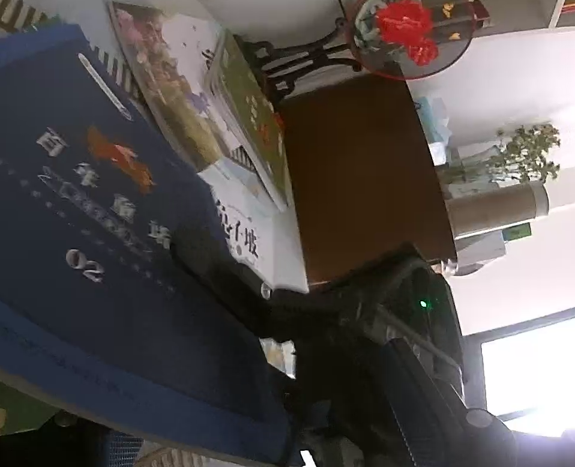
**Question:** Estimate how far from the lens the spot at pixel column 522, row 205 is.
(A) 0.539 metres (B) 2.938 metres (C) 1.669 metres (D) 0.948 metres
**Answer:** (A)

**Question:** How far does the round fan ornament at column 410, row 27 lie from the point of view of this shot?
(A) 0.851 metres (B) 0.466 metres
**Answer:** (B)

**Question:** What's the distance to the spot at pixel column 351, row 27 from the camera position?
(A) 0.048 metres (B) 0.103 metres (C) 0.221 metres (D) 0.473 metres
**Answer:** (D)

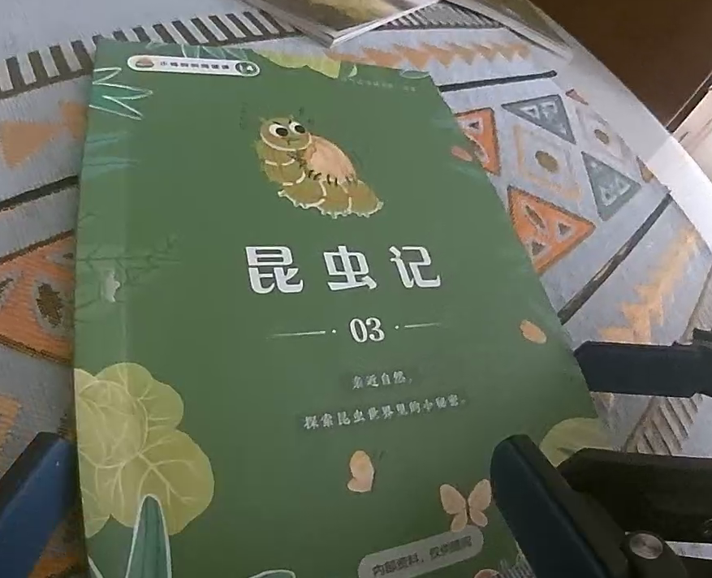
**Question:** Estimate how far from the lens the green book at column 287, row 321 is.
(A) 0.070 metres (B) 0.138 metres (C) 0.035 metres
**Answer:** (B)

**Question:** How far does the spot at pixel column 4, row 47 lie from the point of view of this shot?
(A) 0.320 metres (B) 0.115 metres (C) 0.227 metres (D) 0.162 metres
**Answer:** (D)

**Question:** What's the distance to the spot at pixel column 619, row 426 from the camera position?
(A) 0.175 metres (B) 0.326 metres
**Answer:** (A)

